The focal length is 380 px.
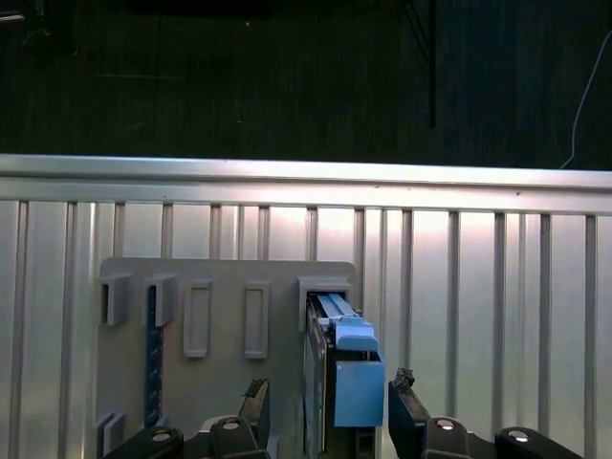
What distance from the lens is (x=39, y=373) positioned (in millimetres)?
304

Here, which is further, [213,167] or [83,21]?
[83,21]

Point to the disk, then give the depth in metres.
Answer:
(343,382), 0.154 metres

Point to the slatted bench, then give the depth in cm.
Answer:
(479, 287), 31.7 cm

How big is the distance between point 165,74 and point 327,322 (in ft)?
3.769

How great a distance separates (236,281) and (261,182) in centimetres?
8.3

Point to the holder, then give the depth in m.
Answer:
(225, 287), 0.300 m

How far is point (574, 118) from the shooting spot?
1.156 m

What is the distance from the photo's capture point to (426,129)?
1.135 meters

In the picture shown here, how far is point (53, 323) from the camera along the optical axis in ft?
1.002

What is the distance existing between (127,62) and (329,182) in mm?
1073

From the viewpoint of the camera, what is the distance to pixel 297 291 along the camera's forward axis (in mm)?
302

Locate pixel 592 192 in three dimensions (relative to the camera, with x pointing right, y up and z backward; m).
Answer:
(0.246, 0.036, -0.320)

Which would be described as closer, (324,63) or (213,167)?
(213,167)

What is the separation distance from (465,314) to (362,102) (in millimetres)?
936

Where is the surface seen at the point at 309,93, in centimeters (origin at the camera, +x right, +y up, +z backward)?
(1.4, 42.1, -112.6)

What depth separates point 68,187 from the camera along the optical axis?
1.011ft

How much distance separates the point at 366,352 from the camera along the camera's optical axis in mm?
158

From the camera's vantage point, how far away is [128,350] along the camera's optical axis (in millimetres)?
298

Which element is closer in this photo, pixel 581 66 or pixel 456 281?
pixel 456 281
